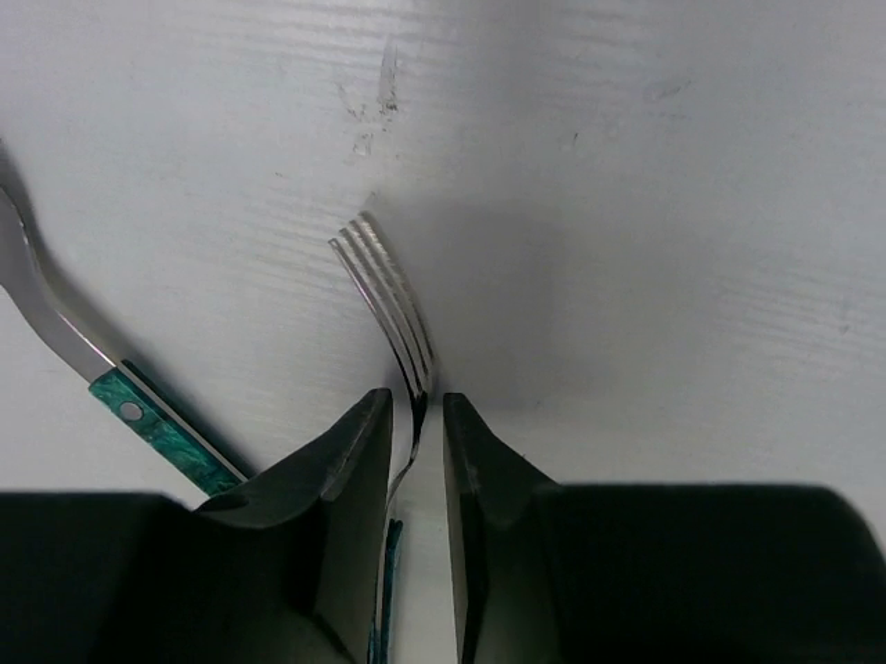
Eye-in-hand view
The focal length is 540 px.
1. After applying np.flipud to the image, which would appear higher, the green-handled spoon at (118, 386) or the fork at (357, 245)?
the green-handled spoon
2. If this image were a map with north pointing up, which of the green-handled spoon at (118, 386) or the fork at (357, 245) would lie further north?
the fork
